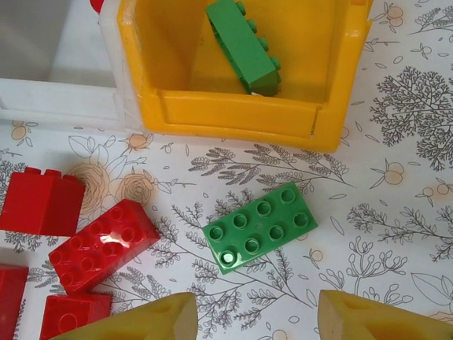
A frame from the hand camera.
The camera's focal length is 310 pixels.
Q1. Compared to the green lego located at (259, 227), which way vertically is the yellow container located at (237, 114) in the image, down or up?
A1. up

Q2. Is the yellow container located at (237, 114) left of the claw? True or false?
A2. true

